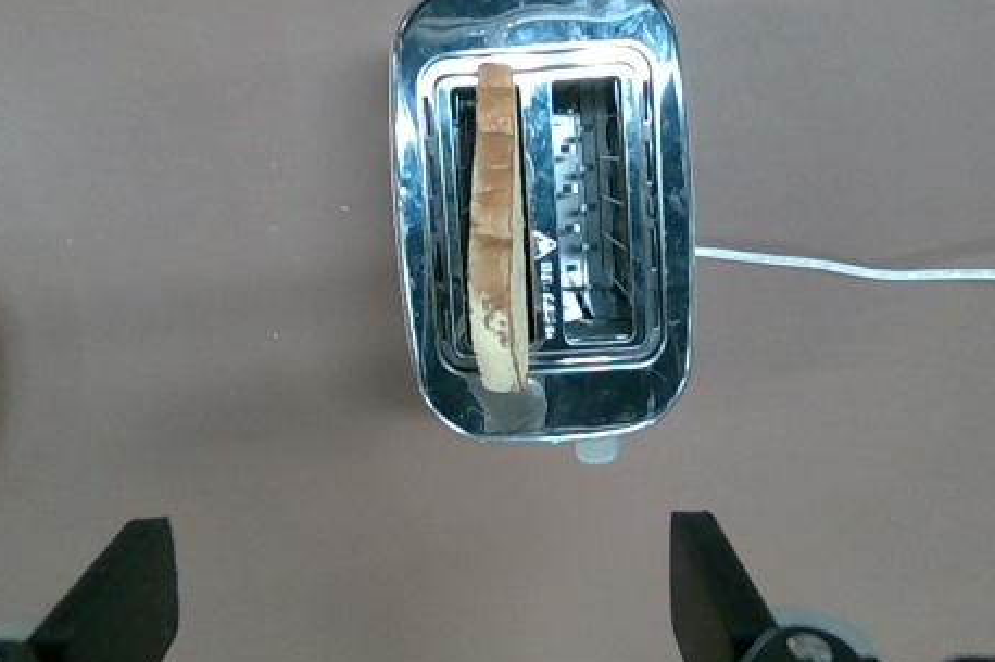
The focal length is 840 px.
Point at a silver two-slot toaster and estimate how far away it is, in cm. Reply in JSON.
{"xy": [587, 42], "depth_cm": 42.8}
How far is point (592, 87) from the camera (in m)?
0.481
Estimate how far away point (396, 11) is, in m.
0.613
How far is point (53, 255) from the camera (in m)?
0.640
